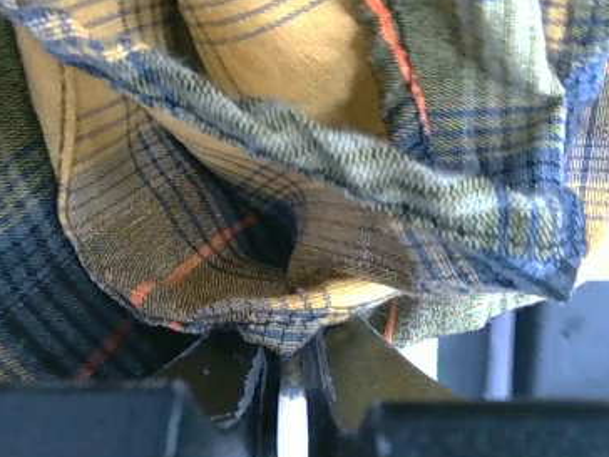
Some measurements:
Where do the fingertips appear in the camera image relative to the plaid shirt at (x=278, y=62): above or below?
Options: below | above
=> below
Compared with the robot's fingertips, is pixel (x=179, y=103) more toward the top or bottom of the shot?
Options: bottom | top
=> top
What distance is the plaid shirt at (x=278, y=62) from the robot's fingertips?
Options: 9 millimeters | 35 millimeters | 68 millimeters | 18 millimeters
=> 68 millimeters
